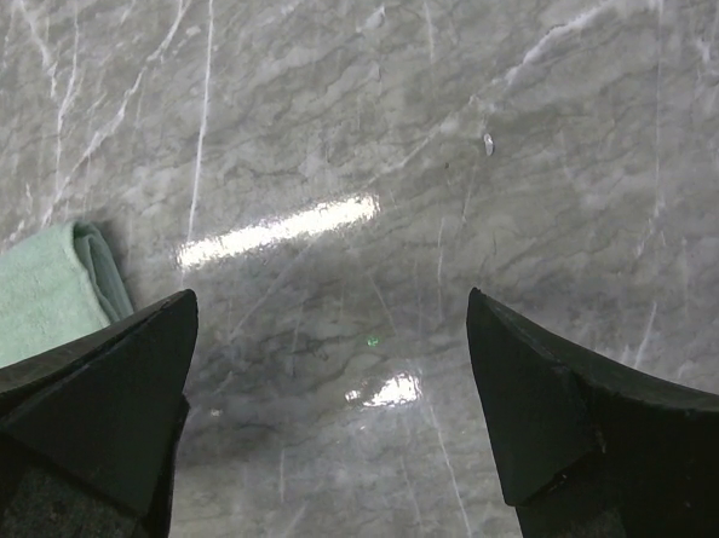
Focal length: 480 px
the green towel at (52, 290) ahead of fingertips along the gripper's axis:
87 mm
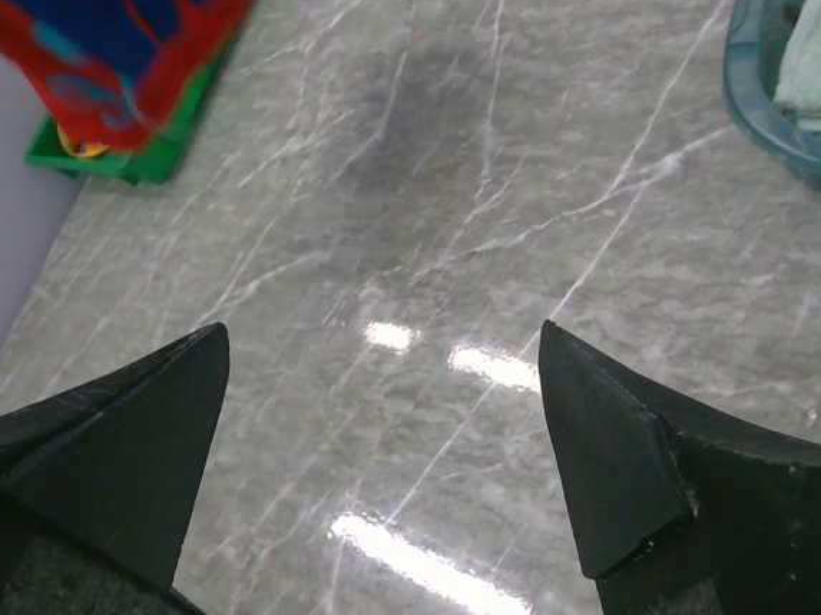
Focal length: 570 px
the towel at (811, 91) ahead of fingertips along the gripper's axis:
193 mm
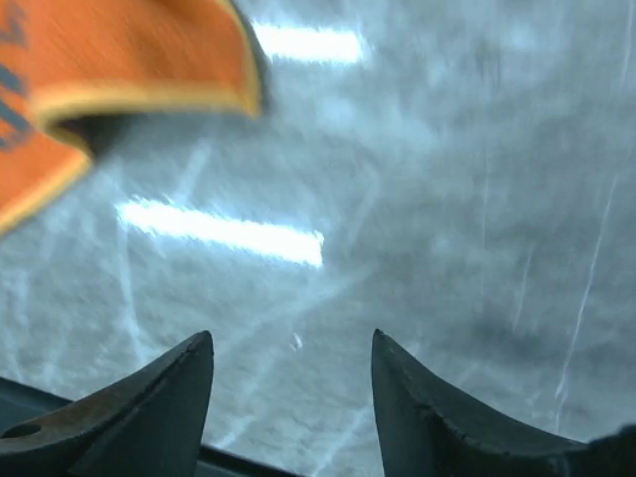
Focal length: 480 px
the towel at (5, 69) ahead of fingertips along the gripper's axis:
142 mm
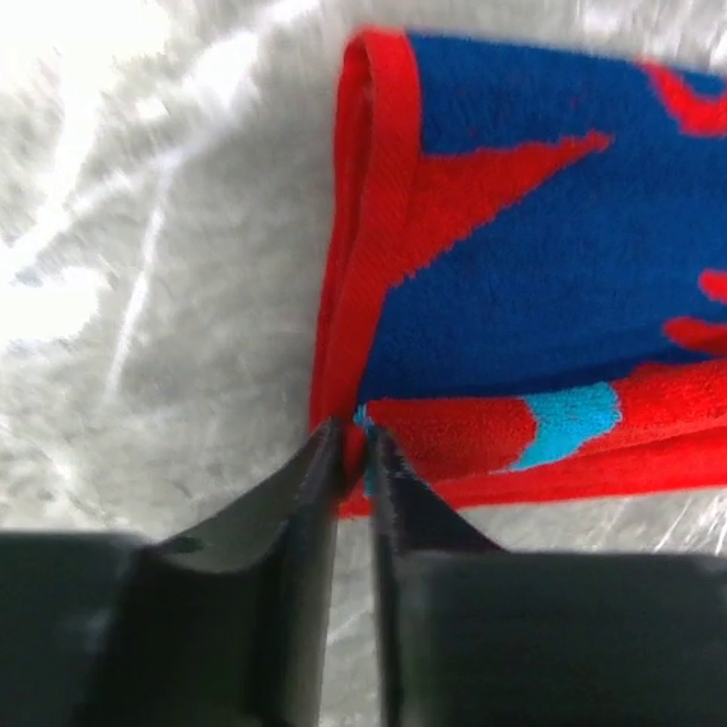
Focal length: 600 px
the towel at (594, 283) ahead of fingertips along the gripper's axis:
39 mm
